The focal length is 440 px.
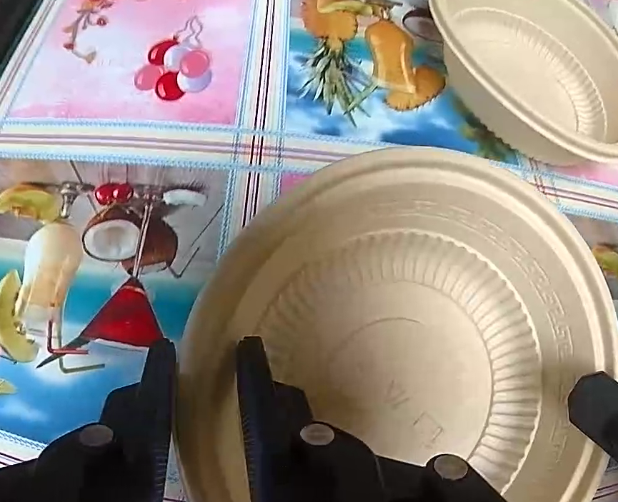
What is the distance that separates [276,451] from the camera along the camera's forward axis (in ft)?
0.248

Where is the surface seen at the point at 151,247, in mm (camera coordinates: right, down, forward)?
(-63, -1, 169)

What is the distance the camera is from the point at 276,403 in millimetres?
90

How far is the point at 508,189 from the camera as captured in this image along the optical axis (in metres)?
0.136

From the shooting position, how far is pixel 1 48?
202 mm

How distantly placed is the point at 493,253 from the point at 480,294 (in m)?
0.016

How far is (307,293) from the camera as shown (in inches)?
5.56

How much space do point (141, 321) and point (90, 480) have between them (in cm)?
10.1

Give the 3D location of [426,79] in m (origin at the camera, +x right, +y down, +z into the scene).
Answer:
(0.068, -0.091, 0.222)

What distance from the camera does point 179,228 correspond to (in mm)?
174

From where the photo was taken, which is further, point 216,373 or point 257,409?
point 216,373

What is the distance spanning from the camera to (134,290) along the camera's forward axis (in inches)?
6.38

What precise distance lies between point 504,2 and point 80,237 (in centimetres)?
27.9

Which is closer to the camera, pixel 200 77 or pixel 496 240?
pixel 496 240

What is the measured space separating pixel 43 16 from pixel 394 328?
10.65 inches

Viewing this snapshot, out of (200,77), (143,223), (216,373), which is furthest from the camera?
(200,77)

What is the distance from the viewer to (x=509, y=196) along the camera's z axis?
0.448 ft
